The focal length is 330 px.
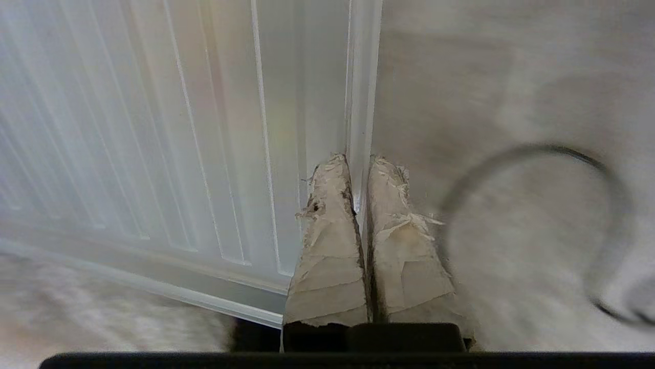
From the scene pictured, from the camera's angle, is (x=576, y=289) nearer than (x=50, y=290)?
Yes

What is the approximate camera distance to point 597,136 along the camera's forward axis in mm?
332

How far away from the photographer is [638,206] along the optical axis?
0.360 metres

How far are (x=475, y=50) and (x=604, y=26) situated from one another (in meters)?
0.106

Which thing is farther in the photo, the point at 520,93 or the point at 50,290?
the point at 50,290

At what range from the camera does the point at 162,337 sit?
68.4cm

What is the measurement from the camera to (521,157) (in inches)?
14.07

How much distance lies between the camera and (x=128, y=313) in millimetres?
661

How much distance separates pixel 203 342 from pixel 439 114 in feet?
2.033

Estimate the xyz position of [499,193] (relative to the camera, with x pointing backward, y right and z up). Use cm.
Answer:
(-38.4, 19.8, -0.8)

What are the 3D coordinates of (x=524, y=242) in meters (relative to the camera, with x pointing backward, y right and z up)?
(-0.411, 0.244, -0.069)

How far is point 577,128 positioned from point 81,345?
1038 millimetres

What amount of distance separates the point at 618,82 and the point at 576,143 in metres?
0.064

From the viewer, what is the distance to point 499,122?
0.343 m

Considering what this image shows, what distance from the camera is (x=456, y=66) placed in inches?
12.75

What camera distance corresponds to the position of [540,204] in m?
0.381

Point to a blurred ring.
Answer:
(527,150)

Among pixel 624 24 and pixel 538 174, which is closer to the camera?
pixel 624 24
